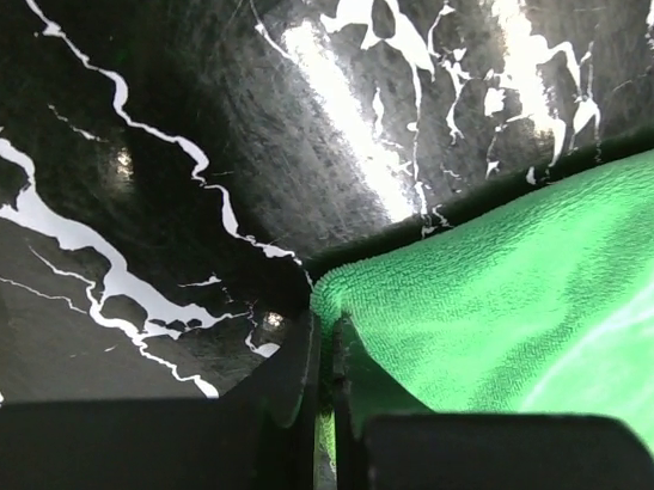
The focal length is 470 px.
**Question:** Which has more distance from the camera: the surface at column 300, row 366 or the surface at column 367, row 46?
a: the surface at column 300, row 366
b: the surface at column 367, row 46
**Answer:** b

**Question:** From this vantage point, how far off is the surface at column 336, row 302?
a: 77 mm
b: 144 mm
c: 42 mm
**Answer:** b

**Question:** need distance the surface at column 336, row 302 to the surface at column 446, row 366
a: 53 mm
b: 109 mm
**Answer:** a

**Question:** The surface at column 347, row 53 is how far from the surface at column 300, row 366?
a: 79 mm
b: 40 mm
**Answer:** a

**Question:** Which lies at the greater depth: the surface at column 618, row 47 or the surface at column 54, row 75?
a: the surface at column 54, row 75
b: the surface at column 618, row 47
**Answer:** b

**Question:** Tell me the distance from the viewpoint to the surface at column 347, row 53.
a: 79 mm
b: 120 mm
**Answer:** b

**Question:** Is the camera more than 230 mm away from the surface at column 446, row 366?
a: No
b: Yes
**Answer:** a

